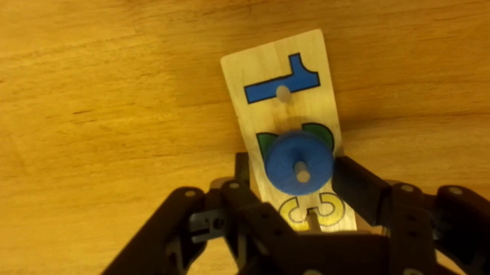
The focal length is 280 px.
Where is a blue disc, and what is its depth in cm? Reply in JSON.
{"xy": [298, 146], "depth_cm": 15.0}
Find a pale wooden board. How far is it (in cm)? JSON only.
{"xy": [255, 65], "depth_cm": 15.2}
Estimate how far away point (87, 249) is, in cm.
20.8
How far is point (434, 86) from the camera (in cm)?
15.6
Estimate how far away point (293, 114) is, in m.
0.16
